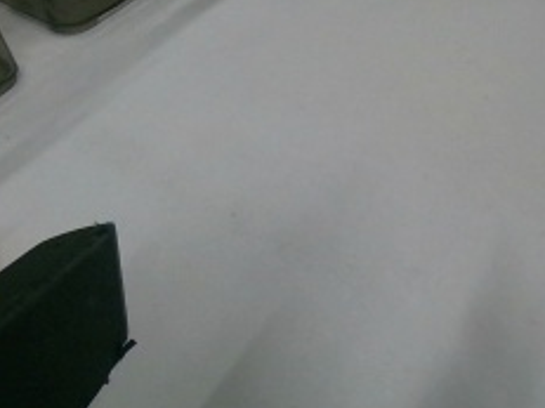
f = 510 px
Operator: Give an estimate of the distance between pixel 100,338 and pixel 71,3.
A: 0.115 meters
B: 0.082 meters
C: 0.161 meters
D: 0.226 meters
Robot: C
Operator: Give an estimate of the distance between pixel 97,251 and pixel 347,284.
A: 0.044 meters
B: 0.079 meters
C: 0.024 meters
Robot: B
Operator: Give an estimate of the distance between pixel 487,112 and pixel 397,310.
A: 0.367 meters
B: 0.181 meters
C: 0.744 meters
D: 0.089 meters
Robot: D
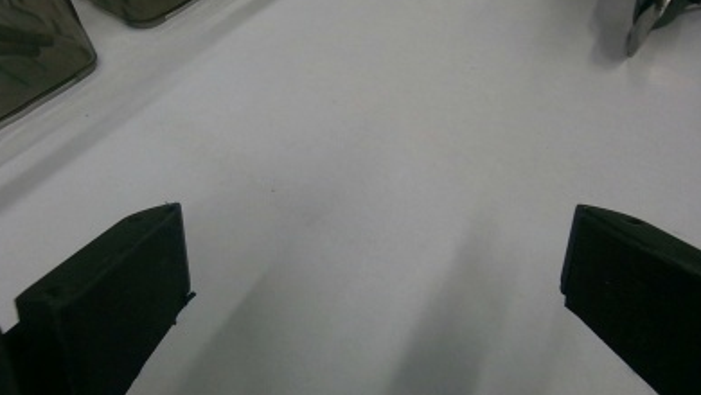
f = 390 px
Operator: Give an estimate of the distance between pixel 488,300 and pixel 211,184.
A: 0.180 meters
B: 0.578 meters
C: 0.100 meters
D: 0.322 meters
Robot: C
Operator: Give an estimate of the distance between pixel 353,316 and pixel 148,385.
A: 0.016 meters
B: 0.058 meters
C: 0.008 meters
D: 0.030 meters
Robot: B
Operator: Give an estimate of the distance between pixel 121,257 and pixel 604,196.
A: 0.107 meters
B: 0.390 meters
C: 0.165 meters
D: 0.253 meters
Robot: C
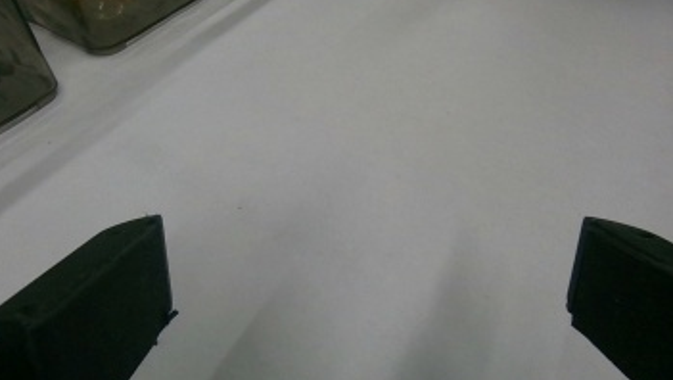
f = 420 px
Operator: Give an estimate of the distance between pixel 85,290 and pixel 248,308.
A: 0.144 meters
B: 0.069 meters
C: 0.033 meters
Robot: B
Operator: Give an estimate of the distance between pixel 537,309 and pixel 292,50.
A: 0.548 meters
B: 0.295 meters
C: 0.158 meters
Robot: C
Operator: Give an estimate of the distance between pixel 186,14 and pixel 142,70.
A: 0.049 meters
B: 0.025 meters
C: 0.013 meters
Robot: A
